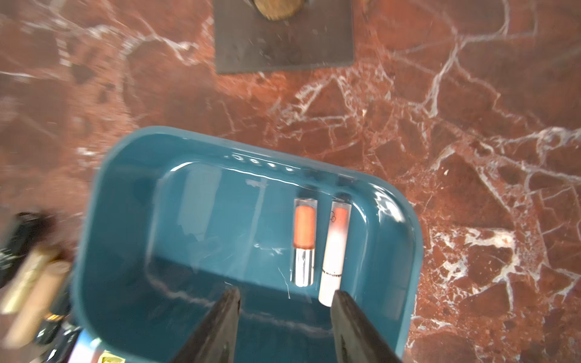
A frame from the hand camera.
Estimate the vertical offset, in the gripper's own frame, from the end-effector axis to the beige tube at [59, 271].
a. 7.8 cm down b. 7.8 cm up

a

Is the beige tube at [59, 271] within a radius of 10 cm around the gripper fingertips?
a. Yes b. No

b

